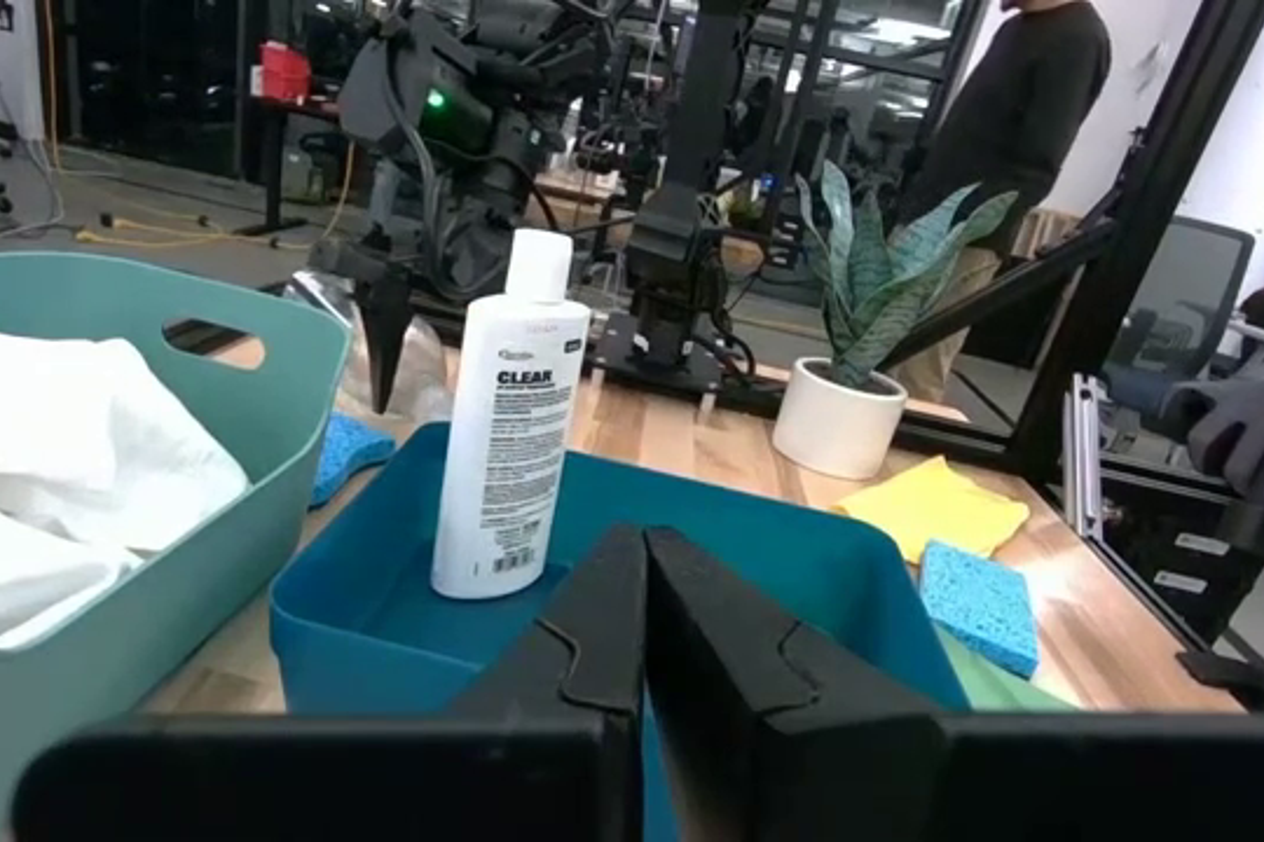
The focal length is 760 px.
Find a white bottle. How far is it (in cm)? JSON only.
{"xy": [523, 326], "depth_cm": 33.0}
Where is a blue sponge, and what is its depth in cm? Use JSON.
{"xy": [977, 597], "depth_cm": 45.3}
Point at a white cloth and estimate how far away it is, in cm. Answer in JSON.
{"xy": [24, 464], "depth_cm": 27.1}
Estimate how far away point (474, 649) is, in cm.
35.3
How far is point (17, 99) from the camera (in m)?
3.956
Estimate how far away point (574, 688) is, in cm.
6.0
